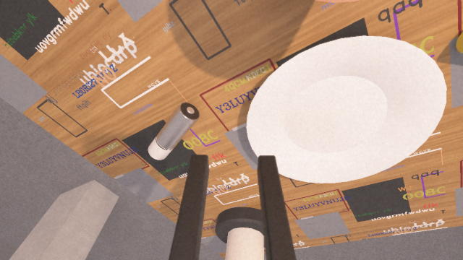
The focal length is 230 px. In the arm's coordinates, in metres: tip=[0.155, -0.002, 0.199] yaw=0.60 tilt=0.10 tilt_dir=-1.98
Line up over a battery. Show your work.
Battery: at (173, 131)
Where the gripper would land: (244, 68)
Error right in the picture ≈ -0.061 m
Error up in the picture ≈ -0.054 m
Picture right, in the arm's axes = (cos(yaw), sin(yaw)) = (cos(0.60), sin(0.60)) = (0.825, 0.565)
Picture up, in the arm's axes = (-sin(yaw), cos(yaw)) = (-0.565, 0.825)
Move = error right * picture right + error up * picture up = -0.061 * (0.825, 0.565) + (-0.054) * (-0.565, 0.825) = (-0.020, -0.079) m
Target = tip + move = (0.155, -0.002) + (-0.020, -0.079) = (0.135, -0.081) m
Distance to move = sqrt((-0.020)^2 + (-0.079)^2) = 0.081 m
Already lined up (within 0.02 m)? 0.081 >= 0.02, so no
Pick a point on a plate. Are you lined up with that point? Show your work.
Plate: at (347, 109)
Where the gripper would land: (244, 68)
Error right in the picture ≈ 0.089 m
Error up in the picture ≈ -0.032 m
Picture right, in the arm's axes = (cos(yaw), sin(yaw)) = (cos(0.60), sin(0.60)) = (0.825, 0.565)
Picture up, in the arm's axes = (-sin(yaw), cos(yaw)) = (-0.565, 0.825)
Move = error right * picture right + error up * picture up = 0.089 * (0.825, 0.565) + (-0.032) * (-0.565, 0.825) = (0.092, 0.024) m
Target = tip + move = (0.155, -0.002) + (0.092, 0.024) = (0.247, 0.022) m
Distance to move = sqrt(0.092^2 + 0.024^2) = 0.095 m
Lined up (within 0.02 m)? 0.095 >= 0.02, so no
